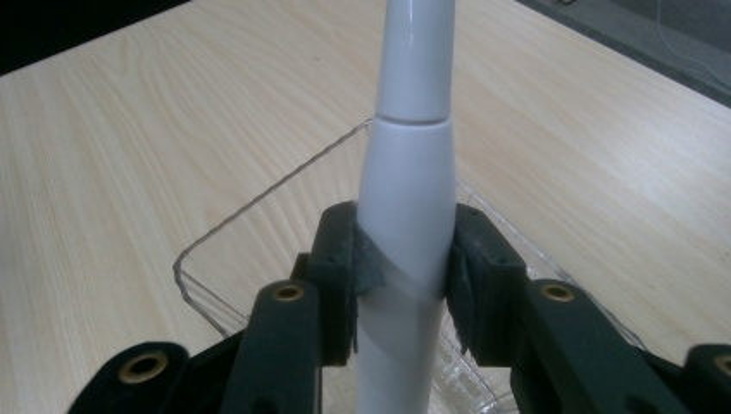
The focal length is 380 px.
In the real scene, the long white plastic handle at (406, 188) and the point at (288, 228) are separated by seven inches, point to point.
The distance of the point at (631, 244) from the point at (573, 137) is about four inches.
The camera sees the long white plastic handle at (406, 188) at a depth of three inches.
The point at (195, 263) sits nine inches from the camera.
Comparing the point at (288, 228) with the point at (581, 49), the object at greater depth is the point at (581, 49).
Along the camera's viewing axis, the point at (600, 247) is nine inches out.
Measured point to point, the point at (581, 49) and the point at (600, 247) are eight inches apart.
